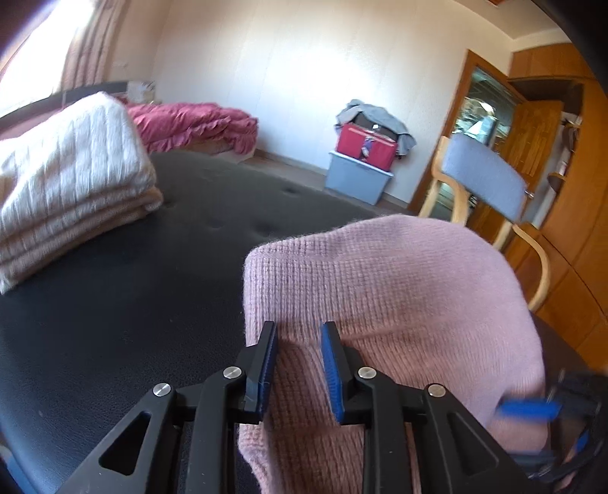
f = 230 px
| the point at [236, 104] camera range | 224.9 centimeters |
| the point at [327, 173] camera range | 211.3 centimeters |
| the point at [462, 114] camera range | 181.8 centimeters |
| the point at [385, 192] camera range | 242.3 centimeters |
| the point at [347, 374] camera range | 7.7 centimeters |
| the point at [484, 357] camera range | 12.1 centimeters |
